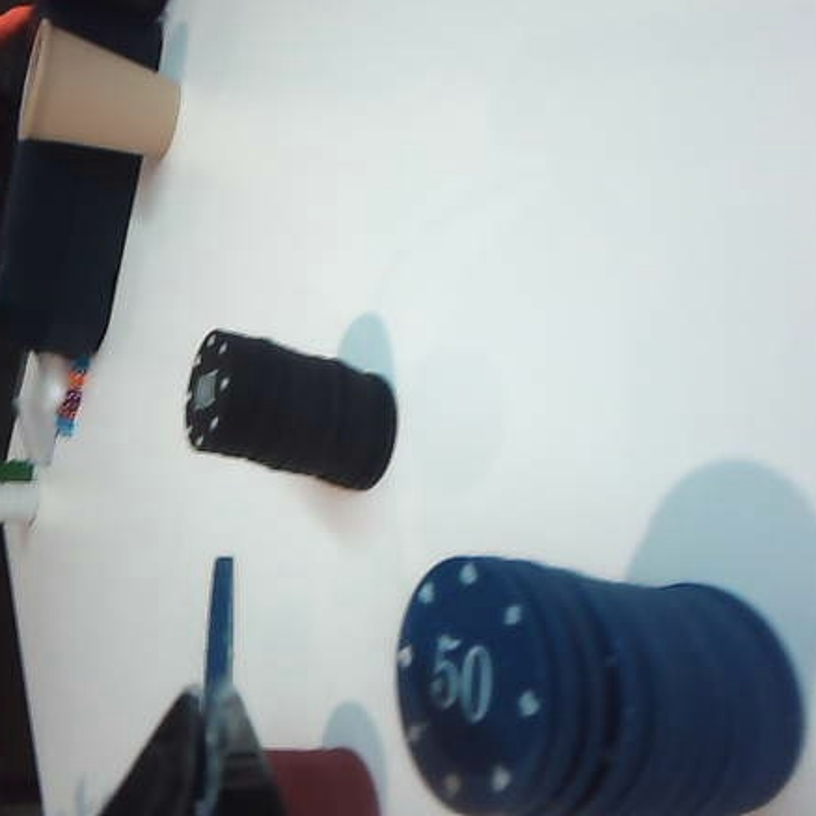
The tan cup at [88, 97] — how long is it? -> 9.8 cm
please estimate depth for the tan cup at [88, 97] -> 54.1 cm
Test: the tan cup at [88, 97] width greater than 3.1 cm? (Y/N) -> Y
